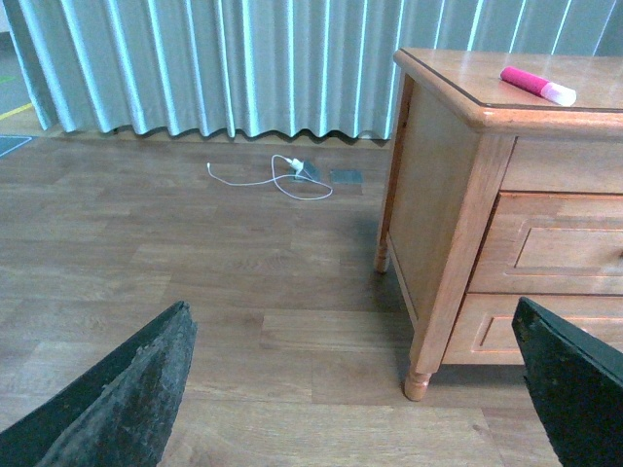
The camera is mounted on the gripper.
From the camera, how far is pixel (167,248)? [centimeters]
102.4 centimeters
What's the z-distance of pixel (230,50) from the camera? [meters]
1.450 meters
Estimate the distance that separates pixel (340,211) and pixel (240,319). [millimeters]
536 millimeters
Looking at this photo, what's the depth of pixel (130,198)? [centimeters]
123.7 centimeters
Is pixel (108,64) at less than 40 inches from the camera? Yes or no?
no
